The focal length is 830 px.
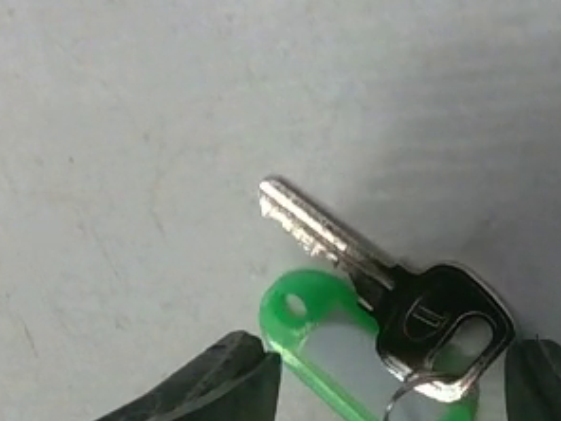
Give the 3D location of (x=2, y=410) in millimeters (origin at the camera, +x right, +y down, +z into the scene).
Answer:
(-69, 51, 217)

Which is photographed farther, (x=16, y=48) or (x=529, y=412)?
(x=16, y=48)

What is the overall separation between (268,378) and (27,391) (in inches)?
3.39

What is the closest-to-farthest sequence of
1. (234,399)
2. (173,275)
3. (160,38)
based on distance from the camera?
(234,399)
(160,38)
(173,275)

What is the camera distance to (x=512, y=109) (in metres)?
0.128

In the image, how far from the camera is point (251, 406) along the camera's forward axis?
5.17 inches

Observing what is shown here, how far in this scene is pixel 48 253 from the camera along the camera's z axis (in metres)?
0.187

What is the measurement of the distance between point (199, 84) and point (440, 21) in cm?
4.7

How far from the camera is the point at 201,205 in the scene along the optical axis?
163 mm

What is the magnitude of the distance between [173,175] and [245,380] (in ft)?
0.173

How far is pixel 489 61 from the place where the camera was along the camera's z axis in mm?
127

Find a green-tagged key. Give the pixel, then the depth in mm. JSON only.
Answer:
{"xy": [425, 313], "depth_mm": 146}

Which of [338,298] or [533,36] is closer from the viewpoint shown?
[533,36]

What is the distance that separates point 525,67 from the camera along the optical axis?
125 millimetres

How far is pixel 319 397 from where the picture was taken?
0.170 m

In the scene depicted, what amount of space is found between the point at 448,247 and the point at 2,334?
115 mm

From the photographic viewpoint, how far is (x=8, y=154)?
180 millimetres

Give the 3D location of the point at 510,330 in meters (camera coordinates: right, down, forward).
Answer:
(0.041, 0.021, 0.142)
